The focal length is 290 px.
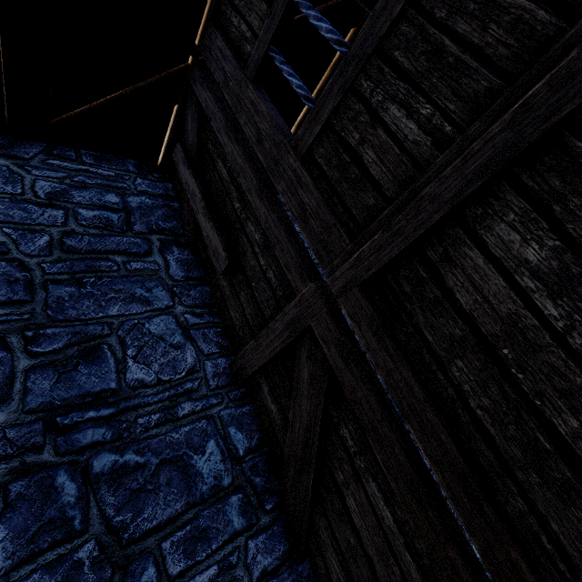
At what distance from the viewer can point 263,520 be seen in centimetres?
216

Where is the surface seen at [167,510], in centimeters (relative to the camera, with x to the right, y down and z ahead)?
(-80, 143, 190)

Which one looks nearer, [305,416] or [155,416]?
[305,416]

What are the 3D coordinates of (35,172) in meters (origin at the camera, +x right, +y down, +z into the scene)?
(-2.42, -1.12, 2.75)

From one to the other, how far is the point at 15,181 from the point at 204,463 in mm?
2928

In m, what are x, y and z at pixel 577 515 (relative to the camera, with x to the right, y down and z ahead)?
(1.06, 0.83, 1.08)

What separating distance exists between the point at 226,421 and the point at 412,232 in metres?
2.05

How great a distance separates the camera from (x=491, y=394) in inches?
49.5

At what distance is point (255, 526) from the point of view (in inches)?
83.4

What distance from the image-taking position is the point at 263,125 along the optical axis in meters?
2.18

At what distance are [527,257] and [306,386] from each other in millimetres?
1427

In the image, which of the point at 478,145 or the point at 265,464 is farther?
the point at 265,464

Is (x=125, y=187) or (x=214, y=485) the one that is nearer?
(x=214, y=485)

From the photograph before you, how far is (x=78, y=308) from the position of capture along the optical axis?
2.29 metres

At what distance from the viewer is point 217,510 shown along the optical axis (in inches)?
80.5

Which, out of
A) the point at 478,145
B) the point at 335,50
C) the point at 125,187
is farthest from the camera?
the point at 335,50

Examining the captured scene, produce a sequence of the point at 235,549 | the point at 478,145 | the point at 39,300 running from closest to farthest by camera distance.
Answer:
the point at 478,145 < the point at 235,549 < the point at 39,300

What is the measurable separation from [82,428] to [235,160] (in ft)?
7.40

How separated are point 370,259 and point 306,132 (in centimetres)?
97

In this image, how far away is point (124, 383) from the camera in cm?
217

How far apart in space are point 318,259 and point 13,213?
102 inches

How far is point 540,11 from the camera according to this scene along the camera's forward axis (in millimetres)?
1047

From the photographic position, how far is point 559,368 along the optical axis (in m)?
1.09
